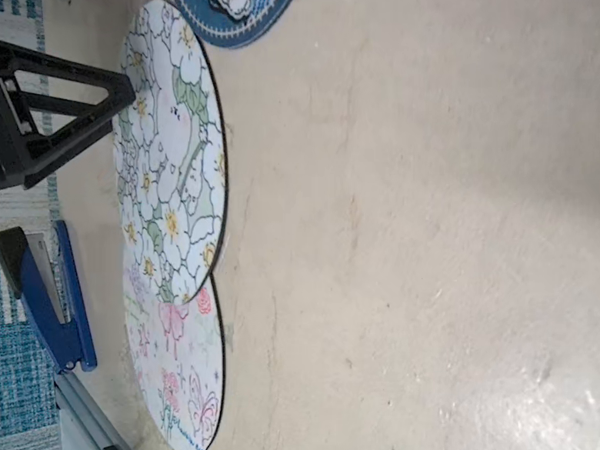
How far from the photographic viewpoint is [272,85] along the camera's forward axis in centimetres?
27.0

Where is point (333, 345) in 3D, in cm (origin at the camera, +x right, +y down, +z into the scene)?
(1.7, 5.3, 24.1)

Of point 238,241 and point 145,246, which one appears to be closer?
point 238,241

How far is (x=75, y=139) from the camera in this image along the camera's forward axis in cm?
36.2

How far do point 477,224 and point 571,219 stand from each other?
0.034 m

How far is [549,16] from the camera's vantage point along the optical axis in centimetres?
14.9

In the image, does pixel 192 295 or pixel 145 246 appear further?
pixel 145 246

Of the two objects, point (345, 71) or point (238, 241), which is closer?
point (345, 71)

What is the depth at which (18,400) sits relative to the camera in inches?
28.74

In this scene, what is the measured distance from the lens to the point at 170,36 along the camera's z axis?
1.180ft

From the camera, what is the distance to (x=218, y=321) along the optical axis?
1.096 feet

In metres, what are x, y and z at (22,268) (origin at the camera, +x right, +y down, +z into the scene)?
(-0.271, 0.047, 0.587)

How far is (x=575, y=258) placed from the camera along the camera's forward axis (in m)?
0.142

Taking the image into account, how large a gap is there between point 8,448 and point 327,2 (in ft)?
2.389

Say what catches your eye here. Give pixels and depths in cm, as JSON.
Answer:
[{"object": "blue stapler", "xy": [55, 301], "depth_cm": 58.9}]

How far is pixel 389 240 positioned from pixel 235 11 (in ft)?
0.486

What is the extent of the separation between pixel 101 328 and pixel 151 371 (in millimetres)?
134

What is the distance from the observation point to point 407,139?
19.7 cm
